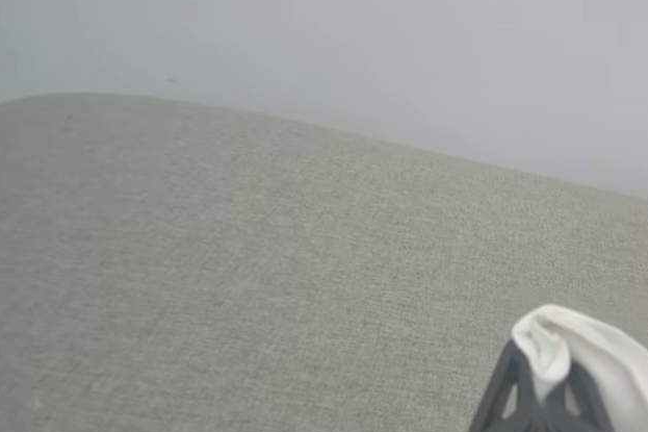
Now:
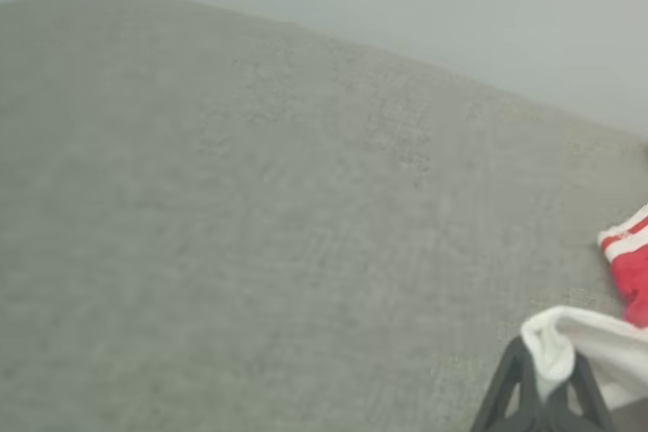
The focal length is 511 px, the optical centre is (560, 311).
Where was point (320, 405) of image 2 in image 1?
[189, 354]
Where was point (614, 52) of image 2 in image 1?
[497, 106]
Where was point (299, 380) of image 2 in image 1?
[175, 340]
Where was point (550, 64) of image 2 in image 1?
[446, 120]
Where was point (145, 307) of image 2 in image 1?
[69, 301]
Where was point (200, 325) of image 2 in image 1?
[107, 310]
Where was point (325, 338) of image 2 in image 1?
[199, 314]
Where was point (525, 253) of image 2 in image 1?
[370, 254]
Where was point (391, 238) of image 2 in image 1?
[261, 249]
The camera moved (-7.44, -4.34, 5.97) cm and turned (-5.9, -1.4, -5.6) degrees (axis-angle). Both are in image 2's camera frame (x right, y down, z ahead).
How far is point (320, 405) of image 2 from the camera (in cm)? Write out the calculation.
Match in image 1: (189, 354)
Lens distortion: too large to triangulate
Estimated depth: about 14.1 cm
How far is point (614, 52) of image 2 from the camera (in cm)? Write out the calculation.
Match in image 1: (497, 106)
Lens distortion: small
Without the rotation = (497, 106) rotated by (5.9, 1.4, 5.6) degrees = (531, 38)
Shift in x = 531 - 614 = -83 px
Pixels from centre = 531 - 560 = -29 px
Depth = (focal length * move right - pixels from centre * move ahead) / shift = (511 * (-7.44) - (-29) * 5.97) / (-83) = (-3801.84 - (-173.13)) / (-83) = -3628.71 / (-83) = 43.7 cm
